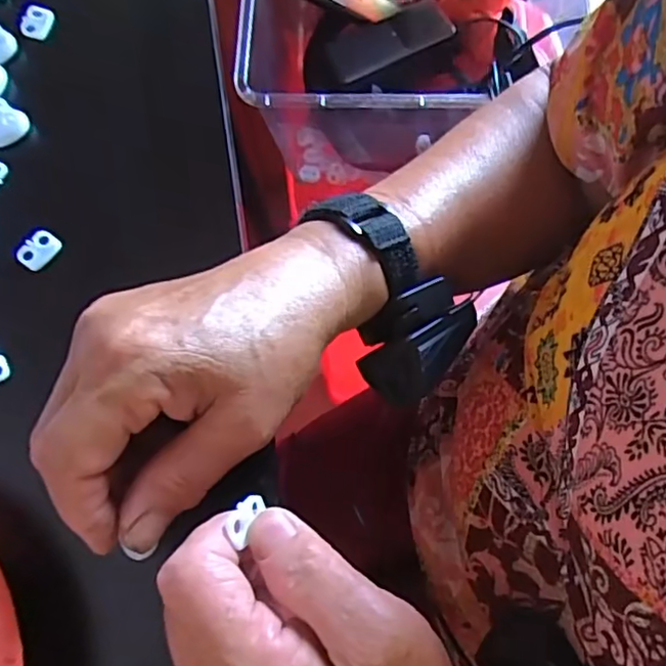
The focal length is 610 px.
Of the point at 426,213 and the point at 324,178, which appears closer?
the point at 426,213

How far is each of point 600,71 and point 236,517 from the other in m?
0.238

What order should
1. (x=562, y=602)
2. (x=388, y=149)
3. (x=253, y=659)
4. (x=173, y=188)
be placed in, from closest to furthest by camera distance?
(x=253, y=659), (x=562, y=602), (x=173, y=188), (x=388, y=149)

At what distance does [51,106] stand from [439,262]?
235 millimetres

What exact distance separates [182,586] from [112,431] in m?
0.057

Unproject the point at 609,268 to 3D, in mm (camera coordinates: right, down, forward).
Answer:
(94, -22, 202)

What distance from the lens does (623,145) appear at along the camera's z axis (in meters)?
0.249

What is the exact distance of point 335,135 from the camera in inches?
24.33

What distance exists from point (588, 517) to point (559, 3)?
66.5 cm

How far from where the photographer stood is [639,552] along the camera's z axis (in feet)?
0.584

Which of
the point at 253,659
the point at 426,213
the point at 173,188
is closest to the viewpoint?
the point at 253,659

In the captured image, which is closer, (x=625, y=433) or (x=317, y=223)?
(x=625, y=433)

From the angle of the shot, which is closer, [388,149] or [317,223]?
[317,223]

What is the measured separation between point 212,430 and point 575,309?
0.448 ft

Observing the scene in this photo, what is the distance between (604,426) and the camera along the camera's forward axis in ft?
0.636

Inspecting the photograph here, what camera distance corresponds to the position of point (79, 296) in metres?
0.336

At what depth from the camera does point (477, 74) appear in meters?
0.678

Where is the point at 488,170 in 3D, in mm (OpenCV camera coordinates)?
(77, -79, 302)

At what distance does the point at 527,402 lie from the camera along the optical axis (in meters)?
0.267

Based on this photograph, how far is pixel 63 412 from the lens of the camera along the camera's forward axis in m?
0.203

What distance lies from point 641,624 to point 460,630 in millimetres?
188

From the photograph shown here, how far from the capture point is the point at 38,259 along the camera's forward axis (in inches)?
11.89

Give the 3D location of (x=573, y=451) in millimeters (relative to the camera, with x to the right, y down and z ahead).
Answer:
(87, 43, 210)
